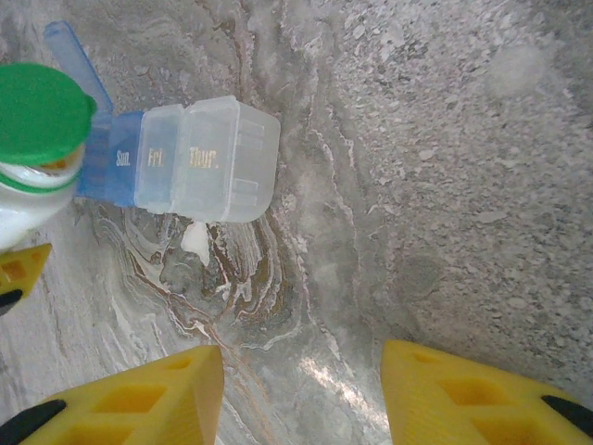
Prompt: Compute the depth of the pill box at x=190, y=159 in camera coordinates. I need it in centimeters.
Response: Roughly 12.4 centimeters.

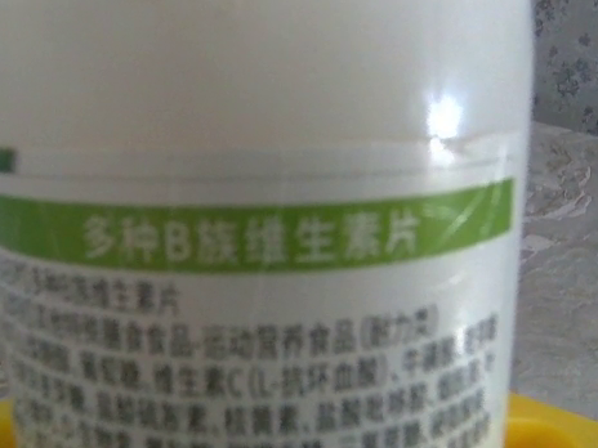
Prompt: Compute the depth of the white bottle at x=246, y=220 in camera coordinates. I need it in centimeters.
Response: Roughly 4.0 centimeters.

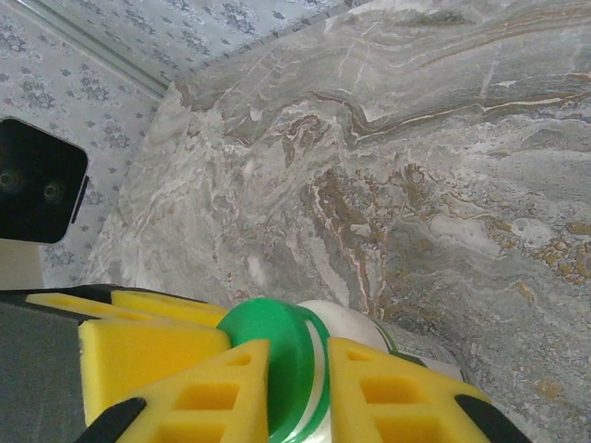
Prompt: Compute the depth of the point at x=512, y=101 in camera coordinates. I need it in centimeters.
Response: Roughly 19.0 centimeters.

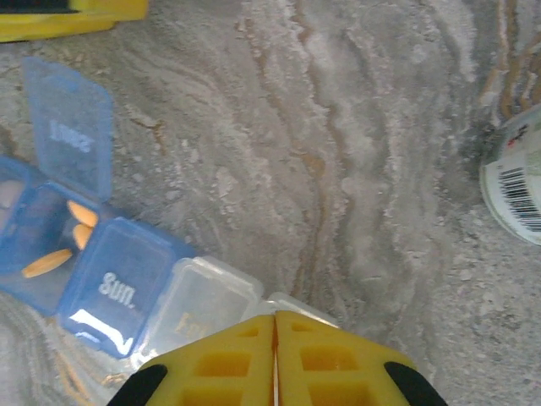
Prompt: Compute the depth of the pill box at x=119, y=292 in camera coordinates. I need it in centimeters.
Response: Roughly 10.4 centimeters.

